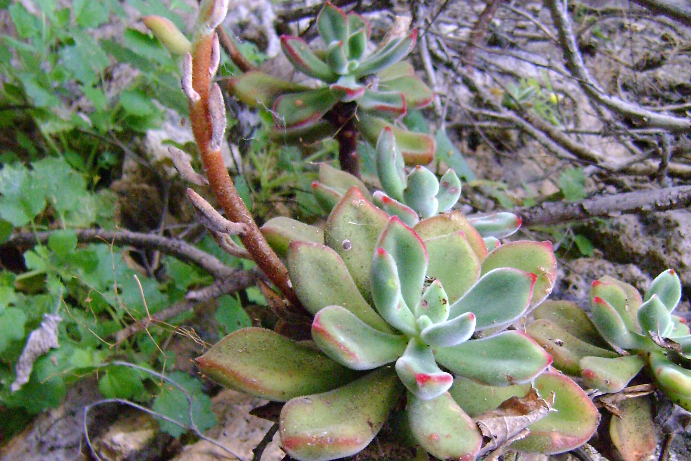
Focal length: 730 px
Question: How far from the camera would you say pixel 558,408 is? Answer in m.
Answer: Approximately 0.231 m

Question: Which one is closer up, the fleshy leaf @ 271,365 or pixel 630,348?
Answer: The fleshy leaf @ 271,365

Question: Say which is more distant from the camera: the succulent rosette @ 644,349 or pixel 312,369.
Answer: The succulent rosette @ 644,349

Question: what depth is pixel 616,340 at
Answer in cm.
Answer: Approximately 27.0 cm

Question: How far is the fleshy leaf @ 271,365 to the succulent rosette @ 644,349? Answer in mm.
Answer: Approximately 136 mm

